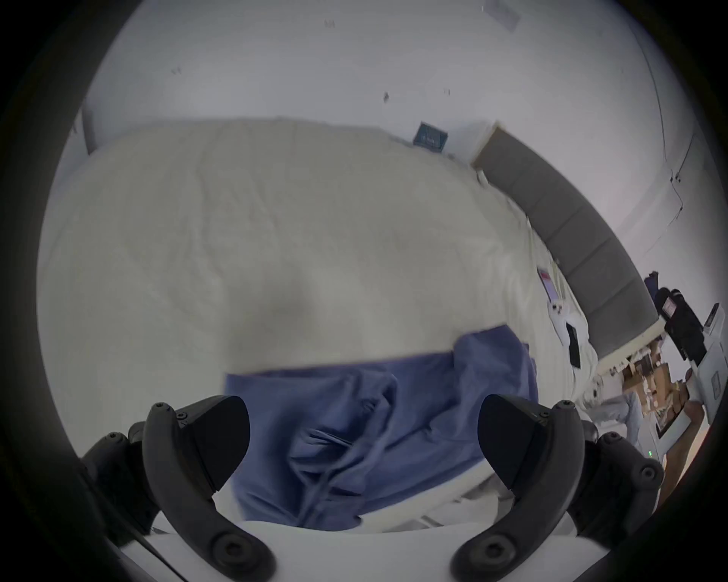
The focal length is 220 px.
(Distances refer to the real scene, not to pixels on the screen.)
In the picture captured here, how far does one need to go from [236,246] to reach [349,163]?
38.8 cm

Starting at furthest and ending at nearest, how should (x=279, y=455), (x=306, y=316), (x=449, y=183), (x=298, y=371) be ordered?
(x=449, y=183) > (x=306, y=316) > (x=298, y=371) > (x=279, y=455)

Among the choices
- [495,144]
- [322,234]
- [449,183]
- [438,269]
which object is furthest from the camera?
[495,144]

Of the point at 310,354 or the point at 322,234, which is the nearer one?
the point at 310,354

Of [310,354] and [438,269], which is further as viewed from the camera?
[438,269]

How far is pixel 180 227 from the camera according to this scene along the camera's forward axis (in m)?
0.247

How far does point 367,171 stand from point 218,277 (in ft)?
1.446

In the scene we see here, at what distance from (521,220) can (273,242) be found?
0.889 metres

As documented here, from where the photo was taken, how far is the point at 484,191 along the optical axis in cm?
72.6

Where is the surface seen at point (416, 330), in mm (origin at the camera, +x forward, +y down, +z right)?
(298, 56, 75)

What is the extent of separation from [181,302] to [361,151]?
24.64 inches

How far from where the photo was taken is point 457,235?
46.4 cm

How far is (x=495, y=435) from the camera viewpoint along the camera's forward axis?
6.3 cm

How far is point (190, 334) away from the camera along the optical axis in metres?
0.191

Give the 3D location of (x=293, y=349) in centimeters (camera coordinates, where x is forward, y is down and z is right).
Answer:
(23.0, 6.5, -8.1)

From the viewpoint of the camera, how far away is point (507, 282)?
0.445 metres

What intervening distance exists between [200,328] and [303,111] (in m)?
0.981

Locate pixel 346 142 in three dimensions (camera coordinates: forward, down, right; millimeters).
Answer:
(600, -496, -59)

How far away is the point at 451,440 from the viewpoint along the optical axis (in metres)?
0.209

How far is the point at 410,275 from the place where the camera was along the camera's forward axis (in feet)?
1.142

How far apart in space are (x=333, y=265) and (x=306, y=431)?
0.220m

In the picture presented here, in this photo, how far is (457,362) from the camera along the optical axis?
0.267 m

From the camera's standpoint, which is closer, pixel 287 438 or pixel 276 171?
pixel 287 438
